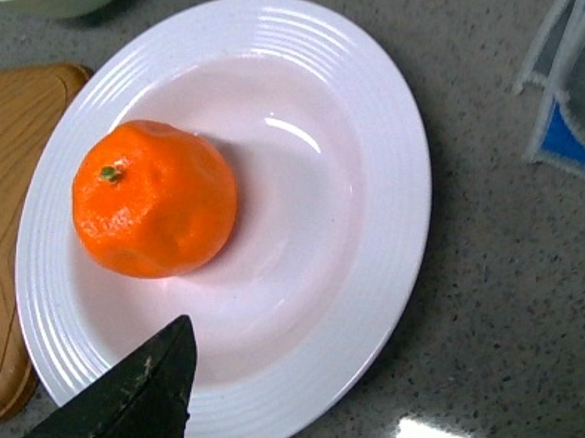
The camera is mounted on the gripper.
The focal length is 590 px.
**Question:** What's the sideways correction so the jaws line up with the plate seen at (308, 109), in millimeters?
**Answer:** Left 43 millimeters

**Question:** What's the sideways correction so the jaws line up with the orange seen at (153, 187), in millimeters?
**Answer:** Left 103 millimeters

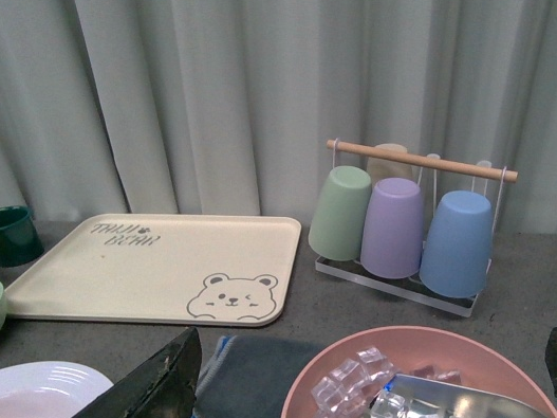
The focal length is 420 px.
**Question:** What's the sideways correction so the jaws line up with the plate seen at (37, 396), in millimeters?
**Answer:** Left 296 millimeters

